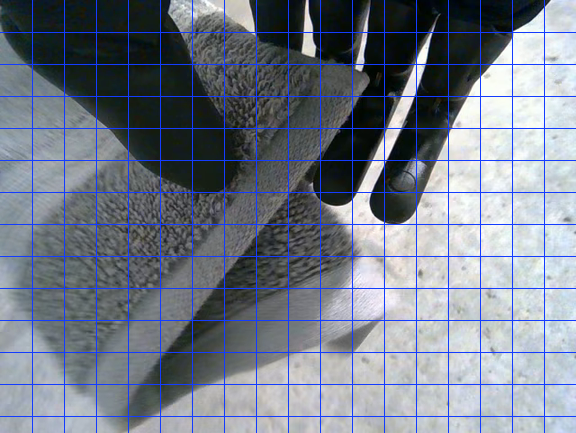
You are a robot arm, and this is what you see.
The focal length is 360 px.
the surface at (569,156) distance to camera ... 24 inches
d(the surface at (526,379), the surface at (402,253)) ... 10 inches
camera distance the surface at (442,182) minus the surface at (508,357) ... 3 inches
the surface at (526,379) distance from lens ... 20 inches
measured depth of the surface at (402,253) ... 21 inches
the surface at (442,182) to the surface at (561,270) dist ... 9 inches
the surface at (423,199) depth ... 23 inches
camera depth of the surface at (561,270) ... 21 inches
